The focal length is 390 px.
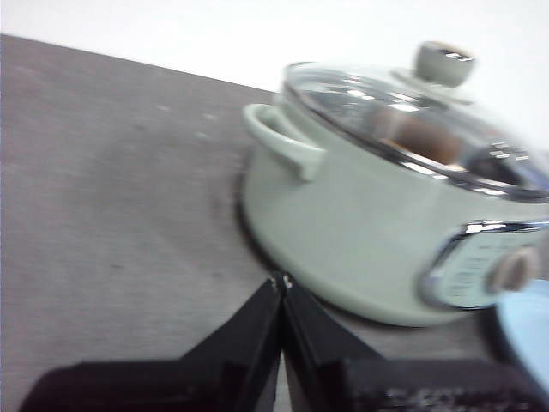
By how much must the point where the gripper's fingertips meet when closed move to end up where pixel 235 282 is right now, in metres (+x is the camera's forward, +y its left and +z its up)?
(0.171, 0.035, -0.033)

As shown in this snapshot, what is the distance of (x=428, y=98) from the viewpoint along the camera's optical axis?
30.4 cm

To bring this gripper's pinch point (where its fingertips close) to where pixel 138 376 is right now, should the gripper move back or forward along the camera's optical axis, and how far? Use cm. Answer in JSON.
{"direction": "back", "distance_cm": 7.8}

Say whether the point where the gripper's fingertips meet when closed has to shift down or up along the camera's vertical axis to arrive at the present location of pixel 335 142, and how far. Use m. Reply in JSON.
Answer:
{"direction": "up", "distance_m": 0.068}

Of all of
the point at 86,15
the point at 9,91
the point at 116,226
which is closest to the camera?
the point at 116,226

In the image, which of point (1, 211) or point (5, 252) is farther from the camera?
point (1, 211)

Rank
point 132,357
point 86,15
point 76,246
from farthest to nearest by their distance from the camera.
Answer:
1. point 86,15
2. point 76,246
3. point 132,357

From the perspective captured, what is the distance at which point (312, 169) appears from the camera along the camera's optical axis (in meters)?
0.257

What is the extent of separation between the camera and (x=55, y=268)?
0.266m

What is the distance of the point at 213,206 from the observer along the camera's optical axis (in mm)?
383

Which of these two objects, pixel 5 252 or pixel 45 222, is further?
pixel 45 222

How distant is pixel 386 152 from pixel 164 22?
59.1 cm

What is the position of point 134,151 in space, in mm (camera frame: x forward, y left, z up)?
(430, 161, 61)

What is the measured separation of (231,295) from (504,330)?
0.229m

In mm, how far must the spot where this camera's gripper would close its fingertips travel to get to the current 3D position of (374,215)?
131

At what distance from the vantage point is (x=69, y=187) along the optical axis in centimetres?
34.3

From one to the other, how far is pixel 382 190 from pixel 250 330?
0.169 metres

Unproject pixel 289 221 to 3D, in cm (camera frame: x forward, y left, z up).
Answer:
(28.6, -0.6, -1.1)

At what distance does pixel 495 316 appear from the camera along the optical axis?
1.160ft

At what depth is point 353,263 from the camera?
0.869ft

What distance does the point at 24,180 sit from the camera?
0.334 meters

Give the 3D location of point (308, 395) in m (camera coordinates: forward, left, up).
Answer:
(0.081, -0.006, -0.039)

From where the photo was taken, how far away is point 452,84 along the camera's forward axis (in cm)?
29.4

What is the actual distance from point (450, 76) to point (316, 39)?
0.510m

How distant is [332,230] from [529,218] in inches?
4.89

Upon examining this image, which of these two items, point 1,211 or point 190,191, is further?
point 190,191
